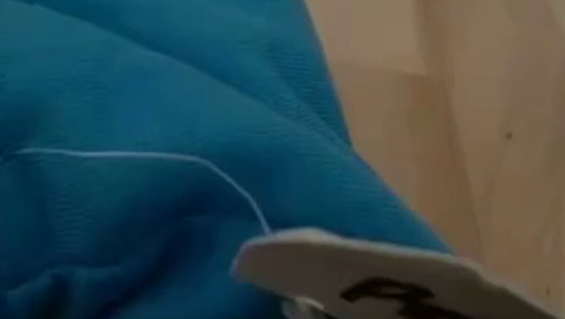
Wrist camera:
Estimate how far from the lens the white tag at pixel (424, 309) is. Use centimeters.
6.2cm
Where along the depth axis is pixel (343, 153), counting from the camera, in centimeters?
9.1cm
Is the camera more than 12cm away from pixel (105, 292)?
no
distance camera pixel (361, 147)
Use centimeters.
15.3cm
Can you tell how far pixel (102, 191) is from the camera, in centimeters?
7.9cm
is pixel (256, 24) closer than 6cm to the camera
no
